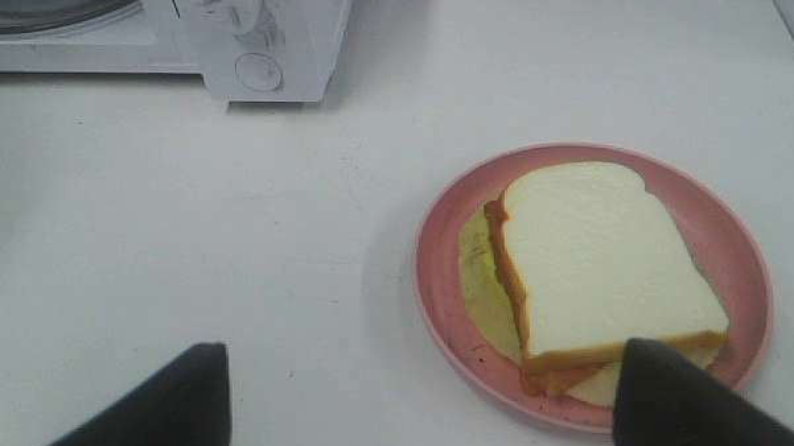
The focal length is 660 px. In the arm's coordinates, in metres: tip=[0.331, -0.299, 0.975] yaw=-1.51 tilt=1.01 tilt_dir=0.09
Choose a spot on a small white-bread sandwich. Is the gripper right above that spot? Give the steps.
Small white-bread sandwich: at (593, 269)
Going straight down, the gripper lands: below the image
Error right in the image ≈ 0.092 m
Error up in the image ≈ 0.152 m
Image right, in the arm's axes = (cos(yaw), sin(yaw)) = (cos(-1.51), sin(-1.51)) = (0.061, -0.998)
Image up, in the arm's axes = (-sin(yaw), cos(yaw)) = (0.998, 0.061)
Move = error right × image right + error up × image up = 0.092 × (0.061, -0.998) + 0.152 × (0.998, 0.061) = (0.157, -0.083) m
Goal = tip + move = (0.331, -0.299) + (0.157, -0.083) = (0.488, -0.382) m
Distance to move = √(0.157² + (-0.083)²) = 0.178 m
Lined up (within 0.02 m)? 0.178 ≥ 0.02, so no
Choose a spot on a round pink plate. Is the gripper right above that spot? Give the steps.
Round pink plate: at (443, 275)
Going straight down, the gripper lands: below the image
Error right in the image ≈ 0.009 m
Error up in the image ≈ 0.176 m
Image right, in the arm's axes = (cos(yaw), sin(yaw)) = (cos(-1.51), sin(-1.51)) = (0.061, -0.998)
Image up, in the arm's axes = (-sin(yaw), cos(yaw)) = (0.998, 0.061)
Move = error right × image right + error up × image up = 0.009 × (0.061, -0.998) + 0.176 × (0.998, 0.061) = (0.176, 0.002) m
Goal = tip + move = (0.331, -0.299) + (0.176, 0.002) = (0.507, -0.297) m
Distance to move = √(0.176² + 0.002²) = 0.176 m
Lined up (within 0.02 m)? 0.176 ≥ 0.02, so no
